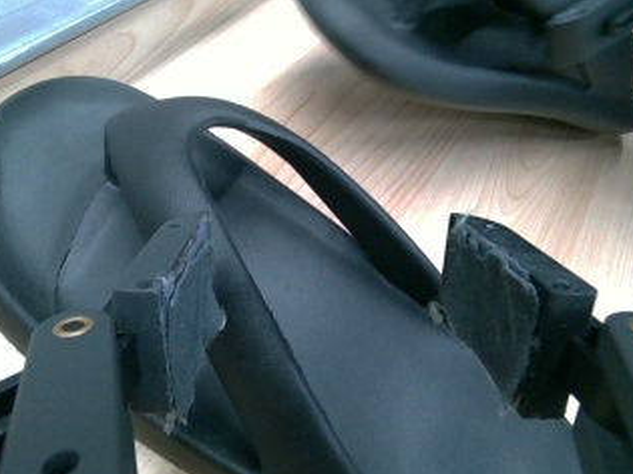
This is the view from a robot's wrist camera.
i need the depth for the spot at pixel column 449, row 386
Reply in plain English.
Answer:
The depth is 17.1 centimetres.
Who is nearer to the camera, the spot at pixel column 246, row 248 or the spot at pixel column 611, row 49? Reply in plain English.
Answer:
The spot at pixel column 246, row 248 sits closer.
If I'm looking through this camera, how far away is the spot at pixel column 179, row 330? Reply in plain English.
Answer:
7.7 centimetres, roughly.
Camera distance of the spot at pixel column 1, row 83? Reply in plain English.
Answer:
It's roughly 19.3 centimetres from the lens.
Compute the depth of the spot at pixel column 256, row 356 in camera coordinates. Reply in plain English.
Answer:
Approximately 12.5 centimetres.
Say the depth of the spot at pixel column 127, row 75. Reply in plain English.
Answer:
I'd say 21.8 centimetres.
how far between the spot at pixel column 127, row 75 and the spot at pixel column 246, row 248
Reply in plain English.
Answer:
About 11.9 centimetres, straight-line.
The spot at pixel column 179, row 330 to the spot at pixel column 449, row 386, how far? Reply in plain English.
Answer:
Around 12.7 centimetres, point to point.
